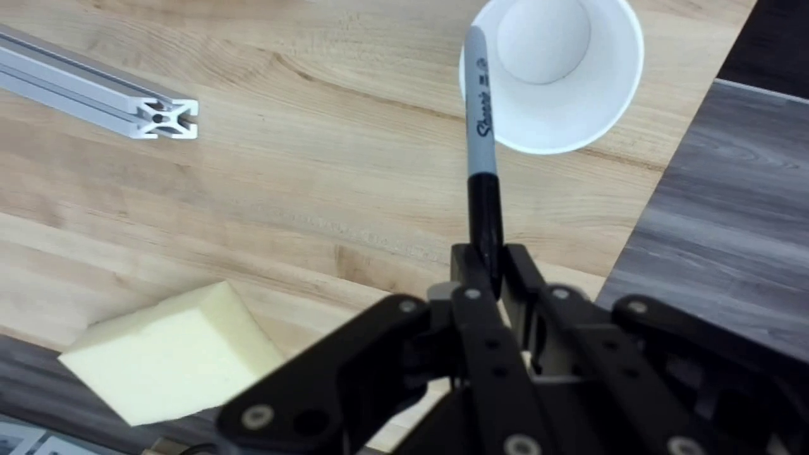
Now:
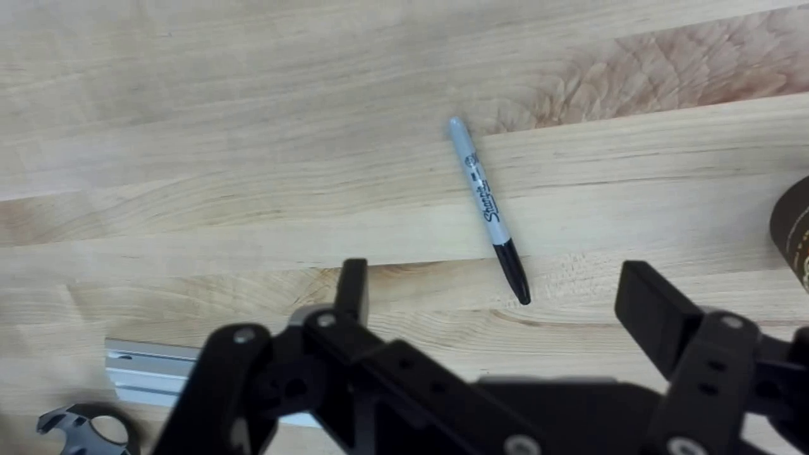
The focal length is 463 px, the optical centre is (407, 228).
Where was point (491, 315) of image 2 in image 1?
[273, 59]
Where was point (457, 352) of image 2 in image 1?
[238, 90]
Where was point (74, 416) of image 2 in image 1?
out of view
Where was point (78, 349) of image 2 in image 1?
out of view
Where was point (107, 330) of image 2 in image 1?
out of view
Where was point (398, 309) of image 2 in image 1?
[191, 28]
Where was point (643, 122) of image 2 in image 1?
out of view
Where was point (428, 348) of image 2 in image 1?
[213, 79]
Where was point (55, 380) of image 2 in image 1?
out of view
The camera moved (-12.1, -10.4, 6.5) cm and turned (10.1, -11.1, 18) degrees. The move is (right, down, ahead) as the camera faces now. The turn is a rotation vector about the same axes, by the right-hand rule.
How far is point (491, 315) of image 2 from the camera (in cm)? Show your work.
Same point in image 1: (273, 59)
Lens distortion: small
With the camera's turn undone = (273, 59) rotated by (-10.1, 11.1, -18) degrees = (339, 182)
Disparity in x = 339 - 491 = -152 px
Pixels from centre = 339 - 407 = -68 px
Depth = (focal length * move right - pixels from centre * move ahead) / disparity = (463 * (-12.1) - (-68) * 6.5) / (-152) = (-5602.3 - (-442)) / (-152) = -5160.3 / (-152) = 33.9 cm
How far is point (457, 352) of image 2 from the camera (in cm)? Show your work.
Same point in image 1: (238, 90)
Lens distortion: small
With the camera's turn undone = (238, 90) rotated by (-10.1, 11.1, -18) degrees = (317, 219)
Disparity in x = 317 - 457 = -140 px
Pixels from centre = 317 - 407 = -90 px
Depth = (focal length * move right - pixels from centre * move ahead) / disparity = (463 * (-12.1) - (-90) * 6.5) / (-140) = (-5602.3 - (-585)) / (-140) = -5017.3 / (-140) = 35.8 cm
